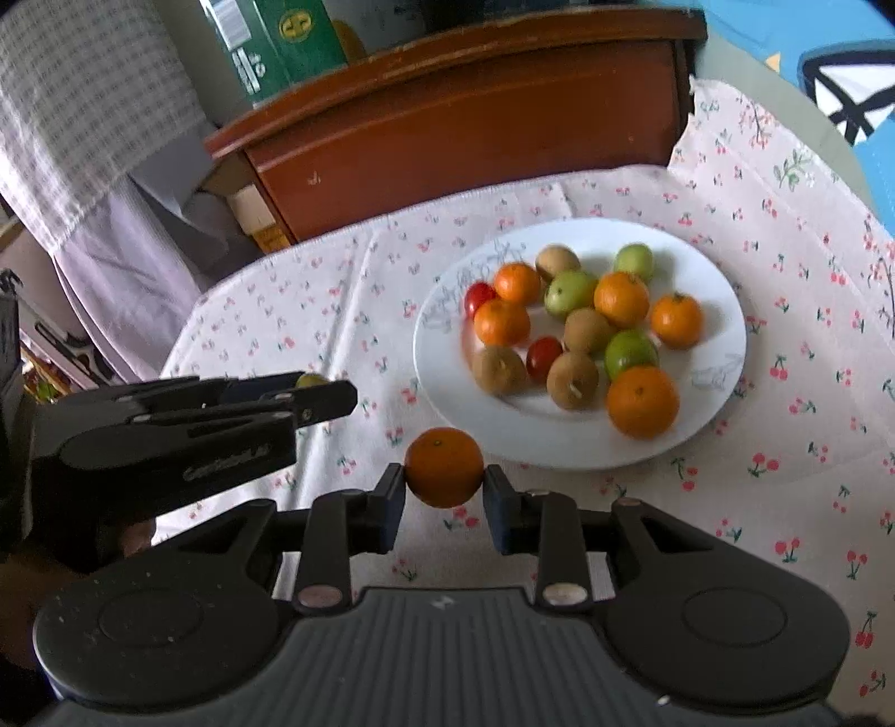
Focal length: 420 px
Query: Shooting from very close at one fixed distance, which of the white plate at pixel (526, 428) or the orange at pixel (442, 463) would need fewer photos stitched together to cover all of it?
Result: the orange
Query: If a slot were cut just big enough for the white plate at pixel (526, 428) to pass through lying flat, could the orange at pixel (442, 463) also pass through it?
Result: yes
